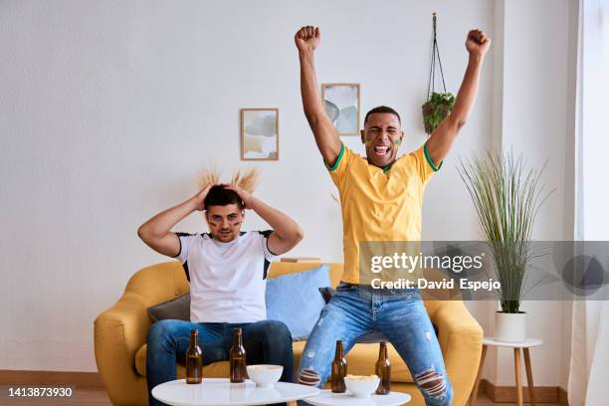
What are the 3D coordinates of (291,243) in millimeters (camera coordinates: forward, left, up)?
(3742, 63, -188)

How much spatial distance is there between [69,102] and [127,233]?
3.07 ft

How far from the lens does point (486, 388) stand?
5059mm

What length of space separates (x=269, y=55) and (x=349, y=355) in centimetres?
218

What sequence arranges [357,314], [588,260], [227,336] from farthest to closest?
[588,260]
[227,336]
[357,314]

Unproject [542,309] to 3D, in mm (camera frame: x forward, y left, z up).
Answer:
(4844, -1439, -646)

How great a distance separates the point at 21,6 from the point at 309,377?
3.63 metres

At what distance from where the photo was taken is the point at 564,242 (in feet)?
15.8

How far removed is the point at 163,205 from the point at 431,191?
1.71 meters

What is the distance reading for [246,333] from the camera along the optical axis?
3.59 meters

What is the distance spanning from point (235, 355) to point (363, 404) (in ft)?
1.65

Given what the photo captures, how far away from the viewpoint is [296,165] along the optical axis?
5105 mm

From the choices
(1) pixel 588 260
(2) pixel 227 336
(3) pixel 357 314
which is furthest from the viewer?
(1) pixel 588 260

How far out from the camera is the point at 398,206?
291 centimetres

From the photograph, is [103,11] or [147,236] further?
[103,11]

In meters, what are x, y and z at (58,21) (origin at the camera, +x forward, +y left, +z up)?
(5.24, 1.61, 1.19)

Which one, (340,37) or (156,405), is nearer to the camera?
(156,405)

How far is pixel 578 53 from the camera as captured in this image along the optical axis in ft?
14.6

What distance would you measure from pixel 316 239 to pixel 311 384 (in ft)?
7.66

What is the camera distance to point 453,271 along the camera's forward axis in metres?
5.15

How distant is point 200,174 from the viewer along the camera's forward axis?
513 centimetres

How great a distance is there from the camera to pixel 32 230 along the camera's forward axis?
206 inches

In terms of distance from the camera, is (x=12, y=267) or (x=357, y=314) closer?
(x=357, y=314)
